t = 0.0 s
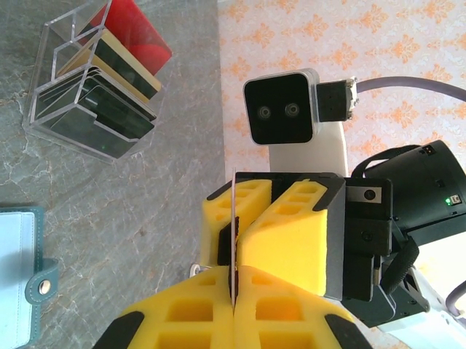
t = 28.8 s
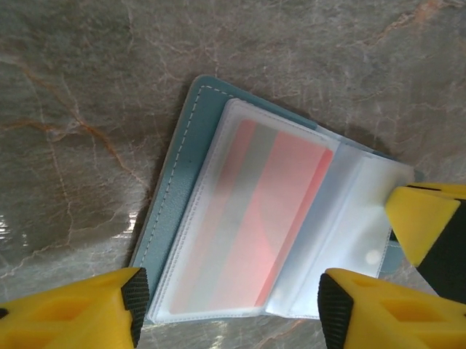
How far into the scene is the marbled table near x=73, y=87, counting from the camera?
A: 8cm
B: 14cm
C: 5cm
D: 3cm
A
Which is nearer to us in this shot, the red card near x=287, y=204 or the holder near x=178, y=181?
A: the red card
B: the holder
B
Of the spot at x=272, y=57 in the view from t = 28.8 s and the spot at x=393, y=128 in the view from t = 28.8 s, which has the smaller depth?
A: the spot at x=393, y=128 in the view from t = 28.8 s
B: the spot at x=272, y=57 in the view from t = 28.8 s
B
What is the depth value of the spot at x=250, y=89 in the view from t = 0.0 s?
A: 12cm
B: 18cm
B
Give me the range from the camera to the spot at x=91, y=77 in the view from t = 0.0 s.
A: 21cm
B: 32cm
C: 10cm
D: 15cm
A
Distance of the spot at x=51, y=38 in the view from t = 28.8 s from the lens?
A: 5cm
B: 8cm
B
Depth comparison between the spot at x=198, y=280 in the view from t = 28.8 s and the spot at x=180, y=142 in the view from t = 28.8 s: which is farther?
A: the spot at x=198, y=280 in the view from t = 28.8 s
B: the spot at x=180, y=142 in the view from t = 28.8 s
A
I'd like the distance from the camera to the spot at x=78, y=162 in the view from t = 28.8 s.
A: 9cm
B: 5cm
A
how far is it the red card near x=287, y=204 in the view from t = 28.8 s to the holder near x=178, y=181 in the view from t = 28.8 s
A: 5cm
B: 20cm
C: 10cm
A
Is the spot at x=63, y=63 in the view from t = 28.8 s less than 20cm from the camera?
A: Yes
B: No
A
